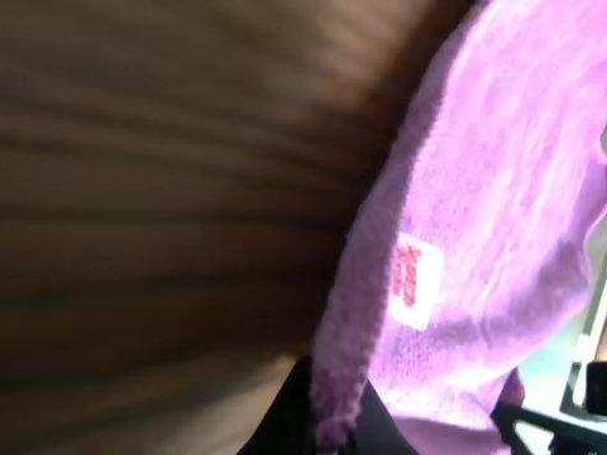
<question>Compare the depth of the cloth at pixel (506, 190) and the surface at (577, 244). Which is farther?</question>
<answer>surface at (577, 244)</answer>
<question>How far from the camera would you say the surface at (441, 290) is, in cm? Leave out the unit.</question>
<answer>15.8</answer>
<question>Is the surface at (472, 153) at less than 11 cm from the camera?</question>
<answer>Nope.</answer>
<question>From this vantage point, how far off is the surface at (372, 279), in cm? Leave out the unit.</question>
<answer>10.0</answer>
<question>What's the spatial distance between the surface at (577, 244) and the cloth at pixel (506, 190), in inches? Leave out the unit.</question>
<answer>5.5</answer>
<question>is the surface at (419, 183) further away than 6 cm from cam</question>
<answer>Yep.</answer>
